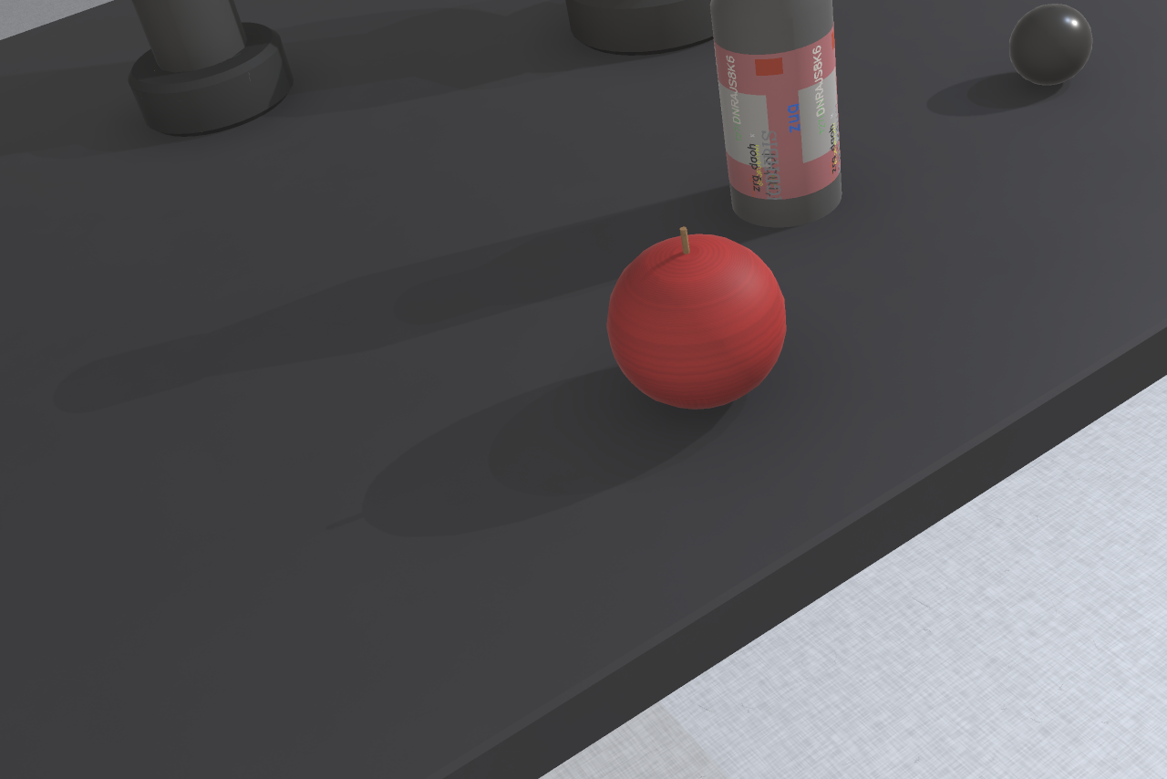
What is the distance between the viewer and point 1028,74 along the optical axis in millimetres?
640

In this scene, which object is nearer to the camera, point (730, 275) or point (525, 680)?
point (525, 680)

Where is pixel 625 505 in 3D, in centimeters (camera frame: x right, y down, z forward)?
(1.5, 4.2, 45.9)

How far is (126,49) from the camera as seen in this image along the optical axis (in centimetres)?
92.7

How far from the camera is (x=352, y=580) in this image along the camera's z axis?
45.2 cm

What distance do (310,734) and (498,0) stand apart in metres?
0.610

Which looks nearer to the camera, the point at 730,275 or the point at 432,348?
the point at 730,275

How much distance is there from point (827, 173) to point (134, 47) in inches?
22.86

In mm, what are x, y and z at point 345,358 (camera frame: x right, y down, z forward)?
(-105, -14, 563)

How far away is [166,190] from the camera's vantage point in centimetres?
73.0

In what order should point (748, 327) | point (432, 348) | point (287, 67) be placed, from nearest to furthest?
point (748, 327) < point (432, 348) < point (287, 67)

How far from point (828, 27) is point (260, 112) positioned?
1.278 feet

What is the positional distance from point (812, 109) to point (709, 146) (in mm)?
112

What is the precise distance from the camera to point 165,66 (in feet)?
2.554

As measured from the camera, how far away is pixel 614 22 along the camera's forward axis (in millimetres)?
754

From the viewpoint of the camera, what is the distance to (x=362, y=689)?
0.412 meters

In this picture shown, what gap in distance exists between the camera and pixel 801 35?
53.2cm

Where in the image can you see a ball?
[1050, 44]
